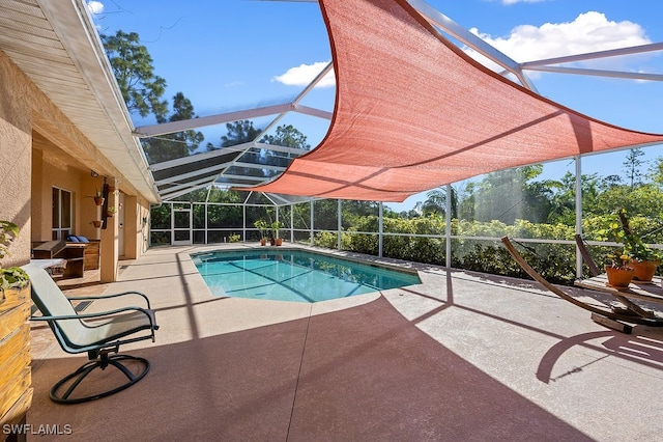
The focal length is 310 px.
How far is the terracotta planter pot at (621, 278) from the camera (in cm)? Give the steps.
Edge pixels: (606, 276), (633, 276)
Actual size: about 30.1 cm
Size in pixels = 633 - 606 = 27 px
Depth = focal length * actual size / size in pixels = 310 * 30.1 / 27 = 345.6 cm
